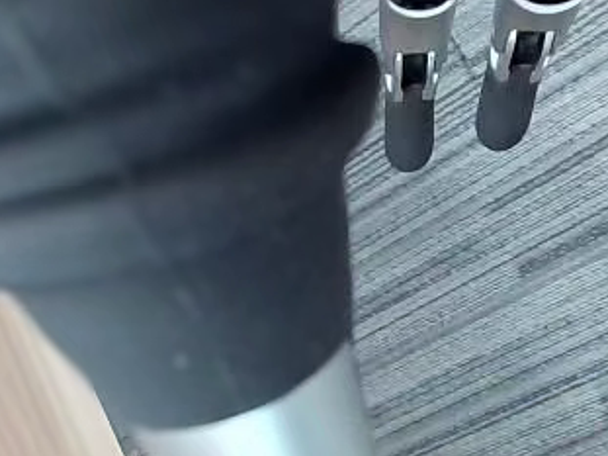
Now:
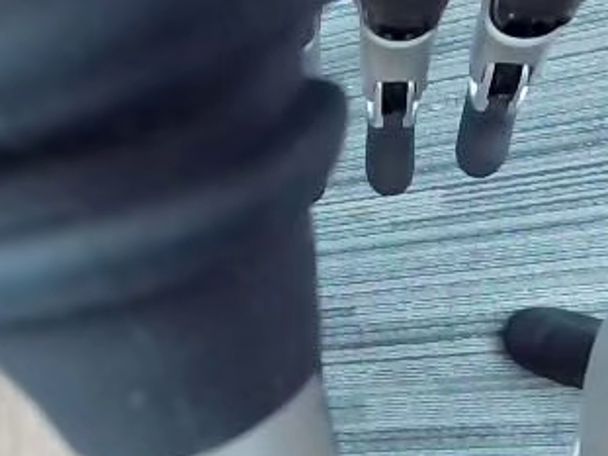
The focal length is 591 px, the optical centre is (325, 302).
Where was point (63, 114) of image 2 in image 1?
on the gripper
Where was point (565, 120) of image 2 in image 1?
hidden
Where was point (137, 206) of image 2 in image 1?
on the gripper
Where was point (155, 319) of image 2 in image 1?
on the gripper
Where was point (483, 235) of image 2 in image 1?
hidden
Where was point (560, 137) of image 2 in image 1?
hidden
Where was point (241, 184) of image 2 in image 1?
on the gripper
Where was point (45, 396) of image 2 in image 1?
on the gripper
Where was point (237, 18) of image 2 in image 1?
on the gripper
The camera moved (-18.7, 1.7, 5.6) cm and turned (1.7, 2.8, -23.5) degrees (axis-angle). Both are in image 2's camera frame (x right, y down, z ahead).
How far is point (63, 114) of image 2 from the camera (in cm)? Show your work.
Same point in image 1: it moves with the camera, so can't triangulate
Estimated depth: about 4.0 cm
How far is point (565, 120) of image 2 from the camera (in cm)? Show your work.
Same point in image 1: hidden, so can't triangulate
Estimated depth: about 58.3 cm
